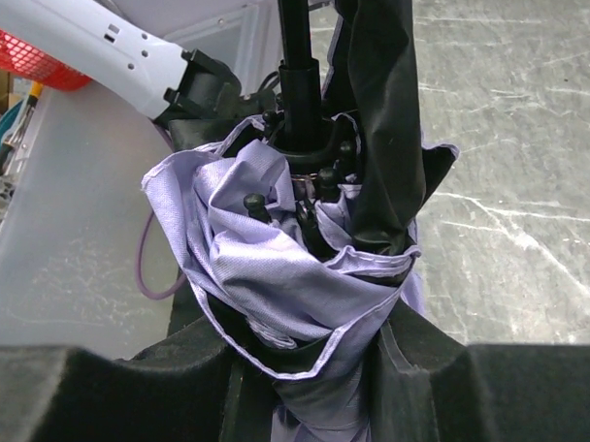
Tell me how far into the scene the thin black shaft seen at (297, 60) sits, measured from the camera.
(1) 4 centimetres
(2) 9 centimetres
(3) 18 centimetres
2
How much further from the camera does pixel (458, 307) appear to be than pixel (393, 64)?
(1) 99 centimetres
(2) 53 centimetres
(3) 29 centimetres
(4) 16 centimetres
3
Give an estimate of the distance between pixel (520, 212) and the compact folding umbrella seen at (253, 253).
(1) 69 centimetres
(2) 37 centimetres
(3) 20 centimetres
2
